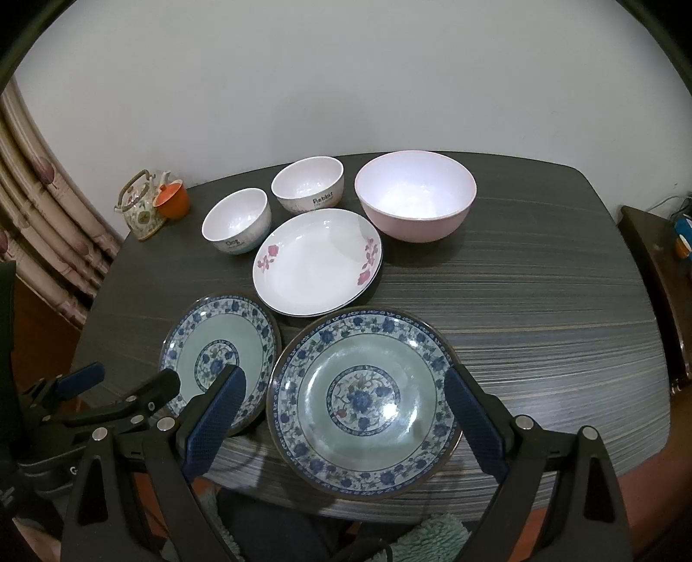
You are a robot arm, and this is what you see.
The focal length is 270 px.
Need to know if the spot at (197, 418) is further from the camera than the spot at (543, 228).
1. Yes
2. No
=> 2.
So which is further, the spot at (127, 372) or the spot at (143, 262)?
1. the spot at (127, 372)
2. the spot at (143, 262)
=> 2.
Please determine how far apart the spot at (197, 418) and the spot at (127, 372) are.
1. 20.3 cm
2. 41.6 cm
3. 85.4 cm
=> 2.
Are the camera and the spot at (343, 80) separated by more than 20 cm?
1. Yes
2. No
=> 1.
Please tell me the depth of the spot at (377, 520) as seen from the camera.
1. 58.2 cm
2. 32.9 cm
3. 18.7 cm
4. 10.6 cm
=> 3.
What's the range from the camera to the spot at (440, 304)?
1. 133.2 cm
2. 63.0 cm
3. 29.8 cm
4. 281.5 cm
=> 3.
